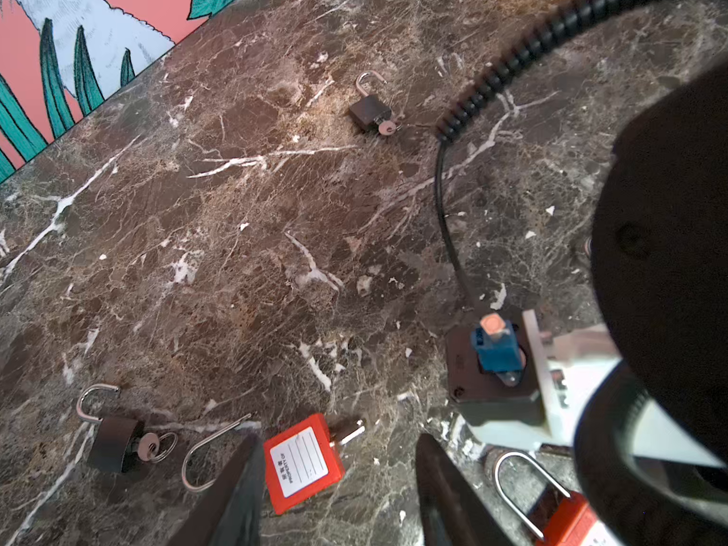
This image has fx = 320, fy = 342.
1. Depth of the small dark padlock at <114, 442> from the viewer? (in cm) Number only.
21.4
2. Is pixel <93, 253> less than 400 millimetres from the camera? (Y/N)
Y
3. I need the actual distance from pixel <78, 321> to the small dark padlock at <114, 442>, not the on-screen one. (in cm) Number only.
11.2
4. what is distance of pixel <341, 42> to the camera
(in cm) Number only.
36.1
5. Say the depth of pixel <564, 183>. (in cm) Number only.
28.5
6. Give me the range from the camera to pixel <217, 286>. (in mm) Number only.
265
